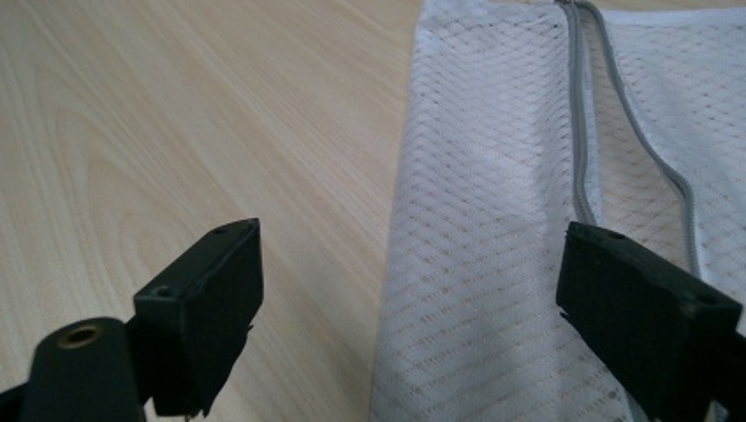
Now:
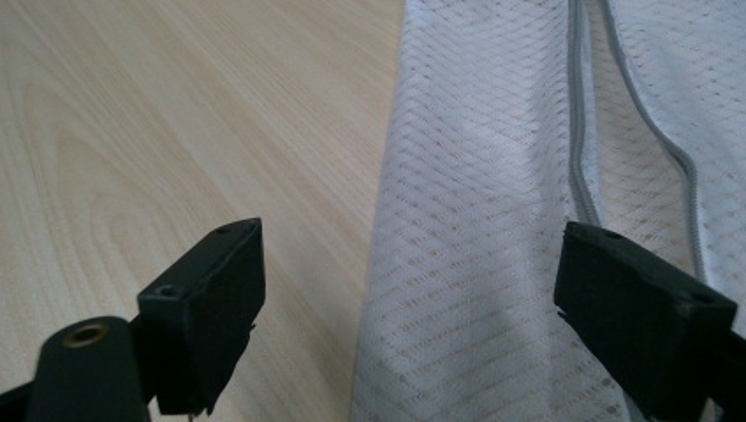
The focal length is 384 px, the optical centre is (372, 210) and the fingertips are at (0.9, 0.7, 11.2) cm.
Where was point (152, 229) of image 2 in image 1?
[178, 247]
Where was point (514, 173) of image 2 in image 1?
[521, 194]
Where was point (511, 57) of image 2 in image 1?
[515, 83]
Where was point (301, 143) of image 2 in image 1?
[318, 165]
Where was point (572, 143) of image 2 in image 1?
[576, 166]
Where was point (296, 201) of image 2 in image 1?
[313, 220]
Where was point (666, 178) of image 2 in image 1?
[665, 199]
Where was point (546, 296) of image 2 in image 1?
[553, 312]
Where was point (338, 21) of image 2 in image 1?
[351, 50]
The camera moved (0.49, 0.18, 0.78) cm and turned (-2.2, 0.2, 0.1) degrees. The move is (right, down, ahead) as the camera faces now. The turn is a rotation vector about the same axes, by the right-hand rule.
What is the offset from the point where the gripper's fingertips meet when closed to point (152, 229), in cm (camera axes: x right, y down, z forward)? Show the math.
Same point in image 1: (178, 247)
Lens distortion: small
Corrected for the turn = (178, 247) rotated by (2.2, -0.2, -0.1) degrees = (177, 233)
Shift in x = 177 - 152 = 25 px
Pixels from centre = 177 - 372 = -195 px
Depth = (focal length * move right - pixels from centre * move ahead) / shift = (384 * 0.49 - (-195) * 0.78) / 25 = (188.16 - (-152.1)) / 25 = 340.26 / 25 = 13.6 cm
Right of the camera = (x - centre x) * depth / focal length = (152 - 372) * 13.6 / 384 = -7.8 cm
Down from the camera = (y - centre y) * depth / focal length = (229 - 210) * 13.6 / 384 = 0.7 cm
Offset = (right, down, depth) - fingertips = (-7.8, 0.7, 13.6) - (0.9, 0.7, 11.2) = (-8.7, 0.0, 2.4) cm
Would the fingertips close on that exact spot? no
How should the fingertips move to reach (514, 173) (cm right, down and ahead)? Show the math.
Same point in image 1: (521, 194)
Lens distortion: small
Corrected for the turn = (521, 194) rotated by (2.2, -0.2, -0.1) degrees = (520, 179)
Shift in x = 520 - 514 = 6 px, too small to triangulate
Estimated depth: about 14.6 cm
Right of the camera = (x - centre x) * depth / focal length = (514 - 372) * 14.6 / 384 = 5.4 cm
Down from the camera = (y - centre y) * depth / focal length = (173 - 210) * 14.6 / 384 = -1.4 cm
Offset = (right, down, depth) - fingertips = (5.4, -1.4, 14.6) - (0.9, 0.7, 11.2) = (4.5, -2.1, 3.4) cm
Would the fingertips close on that exact spot? no
